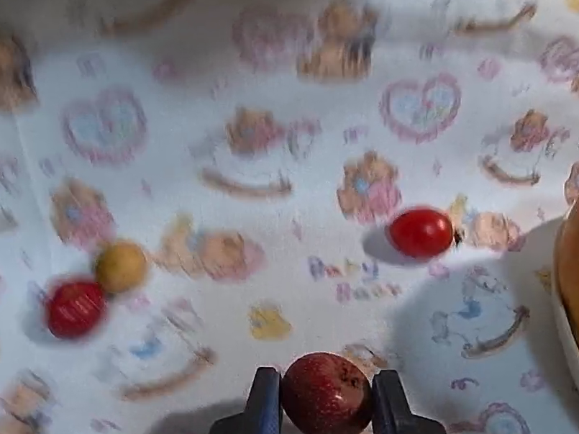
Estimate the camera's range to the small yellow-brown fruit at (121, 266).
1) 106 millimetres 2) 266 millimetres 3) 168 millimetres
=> 3)
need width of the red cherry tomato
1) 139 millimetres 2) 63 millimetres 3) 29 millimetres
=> 3)
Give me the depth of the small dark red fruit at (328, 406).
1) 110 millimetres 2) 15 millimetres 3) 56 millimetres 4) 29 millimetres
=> 1)
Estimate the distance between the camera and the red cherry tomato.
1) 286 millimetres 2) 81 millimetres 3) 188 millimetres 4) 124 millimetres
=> 3)
